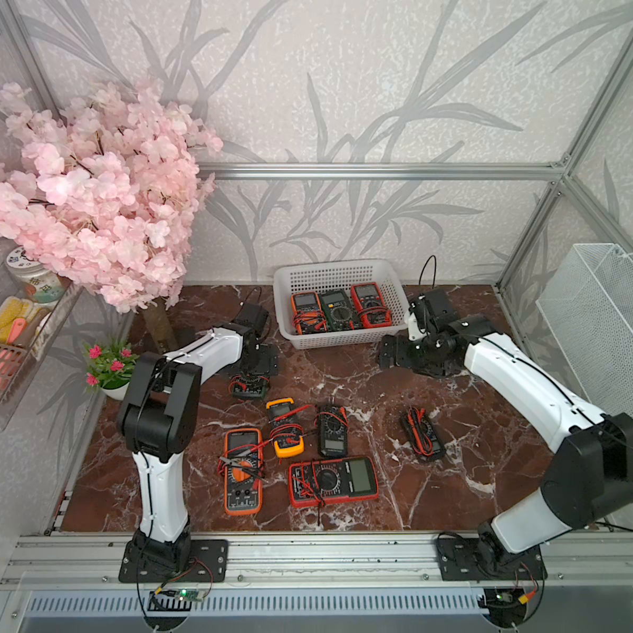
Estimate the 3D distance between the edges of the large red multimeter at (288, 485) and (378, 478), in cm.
19.3
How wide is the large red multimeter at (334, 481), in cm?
8.6
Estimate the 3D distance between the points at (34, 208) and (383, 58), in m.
0.712
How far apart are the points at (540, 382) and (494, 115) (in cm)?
67.5
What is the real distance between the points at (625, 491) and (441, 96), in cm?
80.6
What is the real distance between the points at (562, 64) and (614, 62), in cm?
10.2
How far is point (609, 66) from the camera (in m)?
0.806
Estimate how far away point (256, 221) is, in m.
1.106
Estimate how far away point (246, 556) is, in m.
0.768
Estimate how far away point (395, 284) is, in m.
1.109
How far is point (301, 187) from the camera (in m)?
1.025
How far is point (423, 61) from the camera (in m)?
0.804
